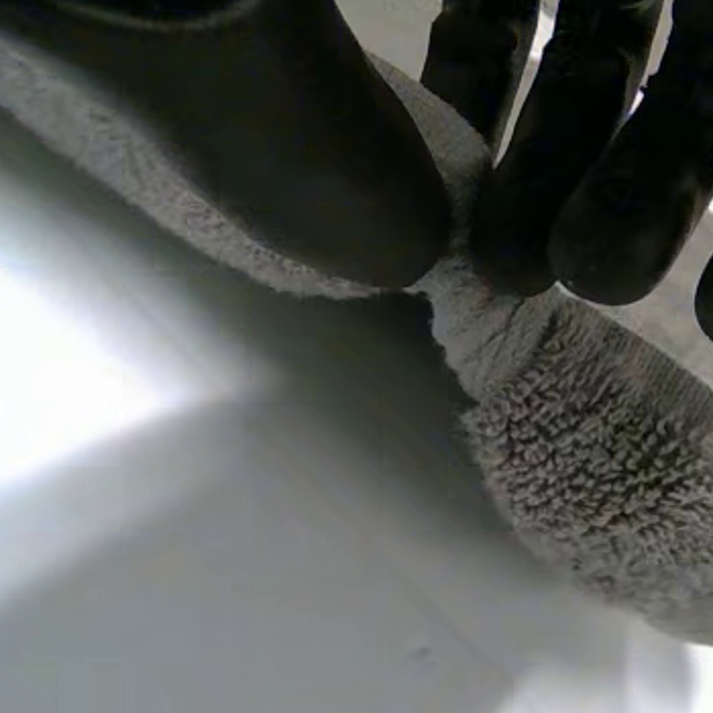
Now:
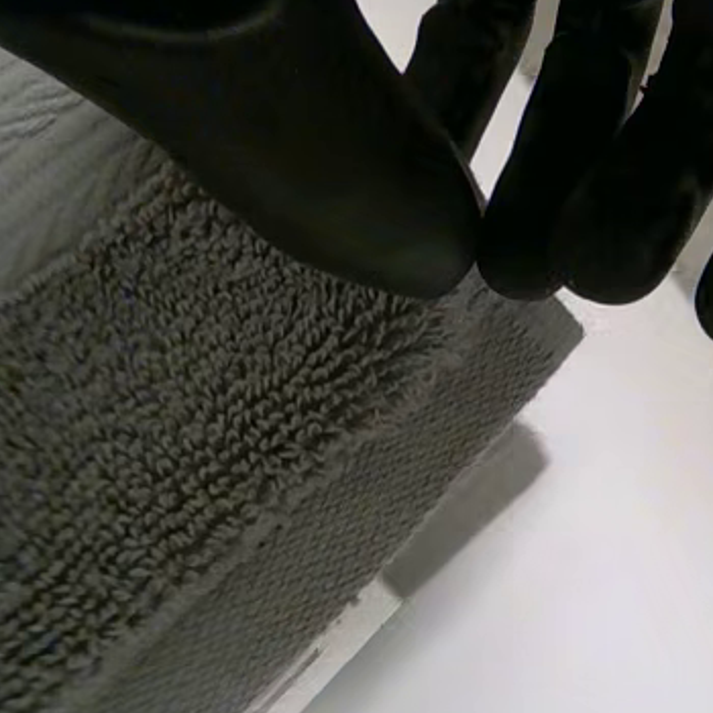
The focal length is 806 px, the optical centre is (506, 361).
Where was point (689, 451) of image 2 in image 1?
out of view
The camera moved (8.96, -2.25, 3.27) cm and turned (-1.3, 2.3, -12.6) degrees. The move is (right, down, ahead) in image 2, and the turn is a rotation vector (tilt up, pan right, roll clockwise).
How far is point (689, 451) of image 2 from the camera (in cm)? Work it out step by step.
Same point in image 1: out of view, so can't triangulate
Depth ~ 45.2 cm
